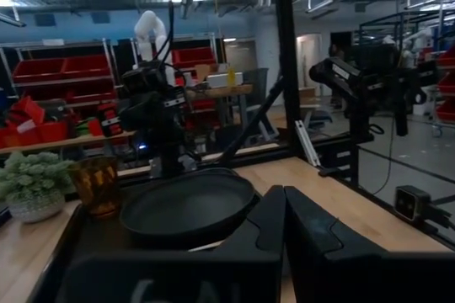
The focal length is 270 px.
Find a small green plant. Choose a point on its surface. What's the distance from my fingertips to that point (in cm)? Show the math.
Where the fingertips would meet: at (287, 201), depth ≈ 11.0 cm
Small green plant: at (33, 176), depth ≈ 54.4 cm
Forward = object depth - fingertip depth = 54.4 - 11.0 = 43.4 cm
Right of the fingertips ≈ -47.3 cm
Down from the fingertips ≈ 2.6 cm
Straight-line distance = sqrt(forward^2 + right^2 + down^2) = sqrt(43.4^2 + (-47.3)^2 + 2.6^2) = 64.2 cm
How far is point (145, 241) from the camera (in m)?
0.447
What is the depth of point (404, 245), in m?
0.394
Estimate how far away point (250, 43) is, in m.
4.645
